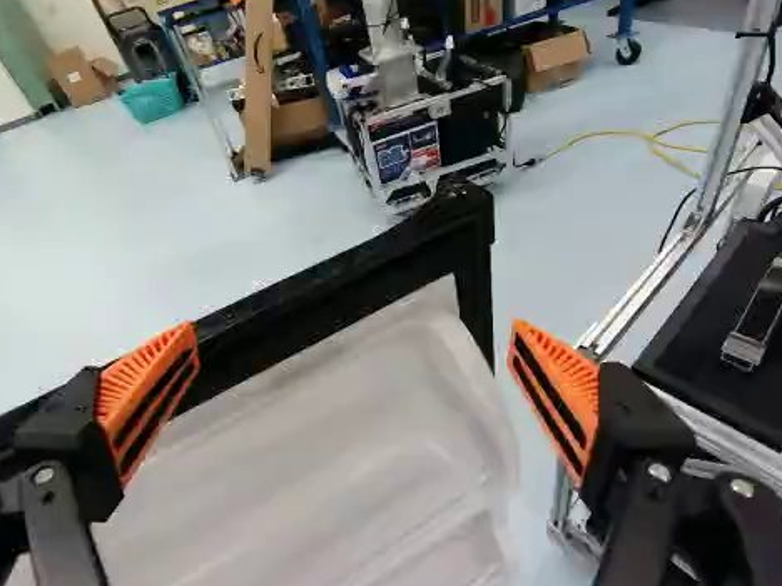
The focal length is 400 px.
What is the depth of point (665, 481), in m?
0.10
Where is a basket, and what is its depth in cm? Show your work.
Pixel: (149, 101)
Edges: (129, 108), (178, 90)
Span in pixels = √((178 - 129)² + (108 - 90)²) = 52 px
Real span ≈ 48.3 cm
Distance from the camera = focal length × real span / span in pixels = 400 × 48.3 / 52 = 371.5 cm
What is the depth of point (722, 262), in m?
0.48
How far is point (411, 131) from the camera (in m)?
1.44
